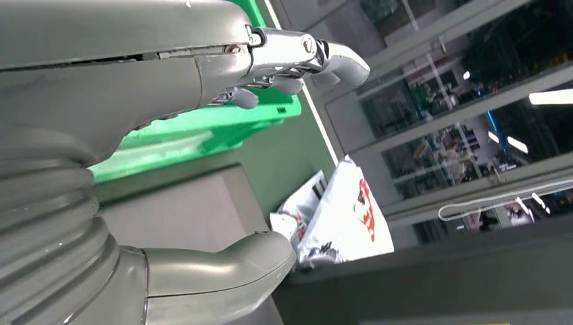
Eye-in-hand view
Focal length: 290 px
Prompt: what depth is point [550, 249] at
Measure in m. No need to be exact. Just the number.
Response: 0.19

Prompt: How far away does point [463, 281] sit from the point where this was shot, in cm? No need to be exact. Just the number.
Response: 22

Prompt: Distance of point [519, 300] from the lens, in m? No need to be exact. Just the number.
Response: 0.20

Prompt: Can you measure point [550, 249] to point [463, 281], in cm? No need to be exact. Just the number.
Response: 6

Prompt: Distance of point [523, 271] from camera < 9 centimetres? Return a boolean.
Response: False

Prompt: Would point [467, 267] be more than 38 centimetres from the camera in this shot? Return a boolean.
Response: False

